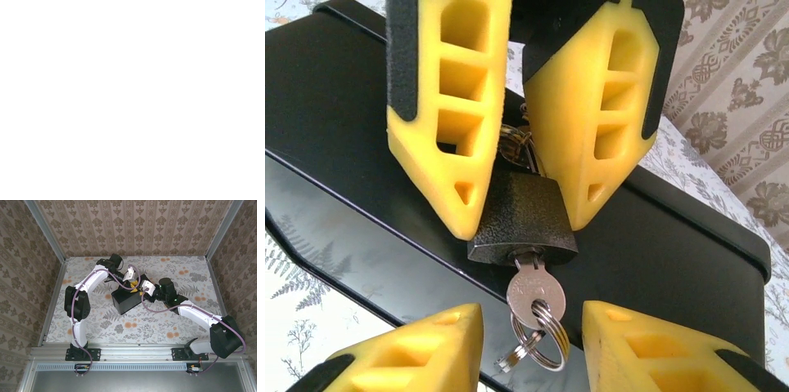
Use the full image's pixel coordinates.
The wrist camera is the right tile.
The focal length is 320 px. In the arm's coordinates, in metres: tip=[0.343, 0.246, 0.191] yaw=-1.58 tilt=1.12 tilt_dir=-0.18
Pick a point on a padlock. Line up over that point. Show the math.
Padlock: pixel (522, 216)
Going straight down, the gripper lands at: (533, 317)
Offset right in the picture ≈ -0.009 m
Offset up in the picture ≈ 0.022 m
Picture right, in the arm's axes = (cos(yaw), sin(yaw)) = (cos(-1.58), sin(-1.58)) = (-0.009, -1.000)
Picture up, in the arm's axes = (-sin(yaw), cos(yaw)) = (1.000, -0.009)
Move = offset right × picture right + offset up × picture up = -0.009 × (-0.009, -1.000) + 0.022 × (1.000, -0.009) = (0.022, 0.009) m
Target = tip + move = (0.343, 0.246) + (0.022, 0.009) = (0.365, 0.255) m
Distance to move = √(0.022² + 0.009²) = 0.024 m
Lined up before moving (within 0.02 m)? 0.024 ≥ 0.02, so no
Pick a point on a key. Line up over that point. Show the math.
Key: pixel (534, 292)
Going straight down, the gripper lands at: (533, 317)
Offset right in the picture ≈ -0.004 m
Offset up in the picture ≈ 0.003 m
Picture right, in the arm's axes = (cos(yaw), sin(yaw)) = (cos(-1.58), sin(-1.58)) = (-0.009, -1.000)
Picture up, in the arm's axes = (-sin(yaw), cos(yaw)) = (1.000, -0.009)
Move = offset right × picture right + offset up × picture up = -0.004 × (-0.009, -1.000) + 0.003 × (1.000, -0.009) = (0.003, 0.004) m
Target = tip + move = (0.343, 0.246) + (0.003, 0.004) = (0.346, 0.250) m
Distance to move = √(0.003² + 0.004²) = 0.005 m
Lined up before moving (within 0.02 m)? 0.005 < 0.02, so yes
